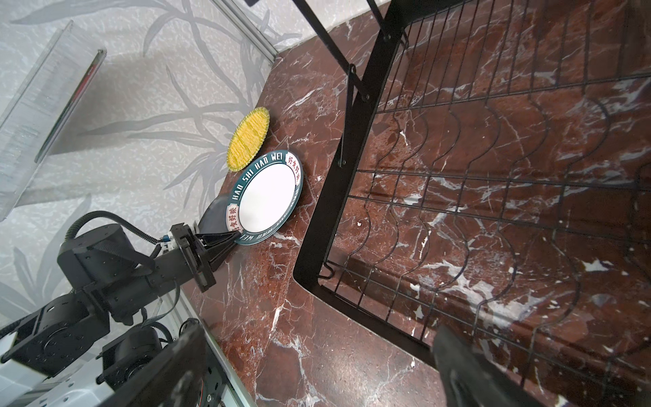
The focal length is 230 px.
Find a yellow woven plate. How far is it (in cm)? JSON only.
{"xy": [248, 137], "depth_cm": 63.6}
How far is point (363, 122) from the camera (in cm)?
33.0
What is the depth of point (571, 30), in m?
0.241
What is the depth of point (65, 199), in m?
0.519
